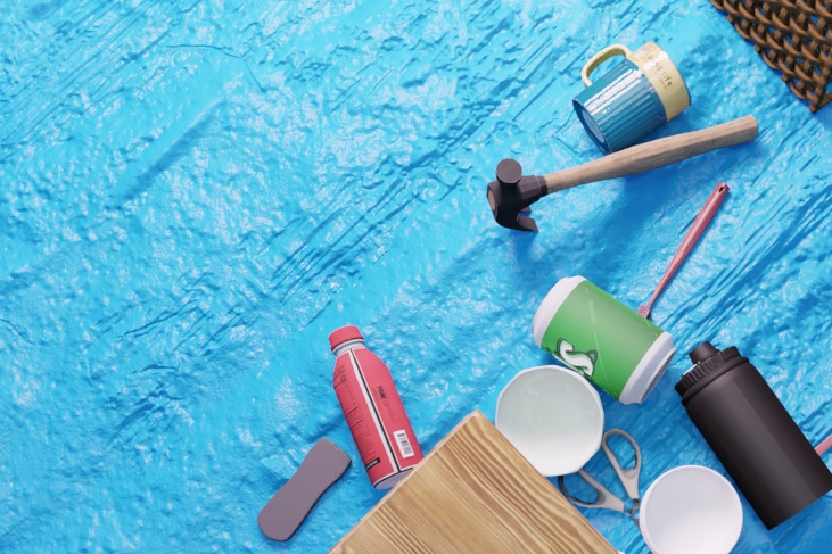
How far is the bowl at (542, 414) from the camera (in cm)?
109.8
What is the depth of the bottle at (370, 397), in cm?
112.2
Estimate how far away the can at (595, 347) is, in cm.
110.2
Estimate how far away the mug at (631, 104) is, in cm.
115.3
